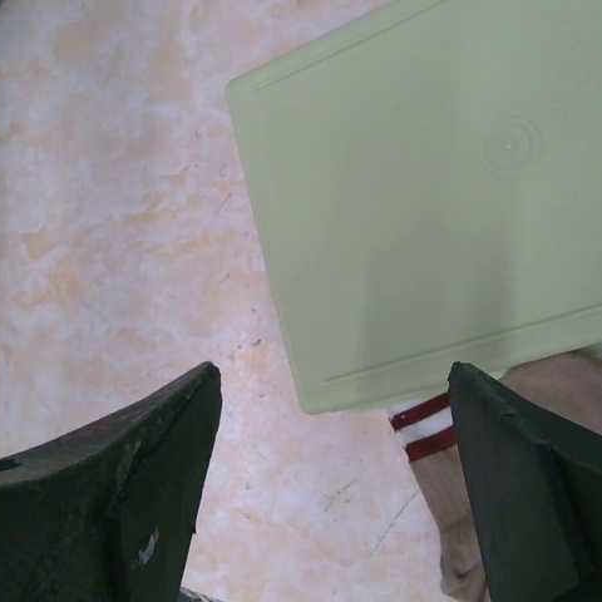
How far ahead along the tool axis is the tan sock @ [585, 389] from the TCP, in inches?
About 2.4 inches

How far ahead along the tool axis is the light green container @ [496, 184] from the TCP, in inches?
About 4.1 inches

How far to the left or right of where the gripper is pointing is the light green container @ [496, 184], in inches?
Right: 2.8 inches

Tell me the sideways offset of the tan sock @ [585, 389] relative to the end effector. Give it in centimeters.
Right: 13.7 centimeters

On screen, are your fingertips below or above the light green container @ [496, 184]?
Below

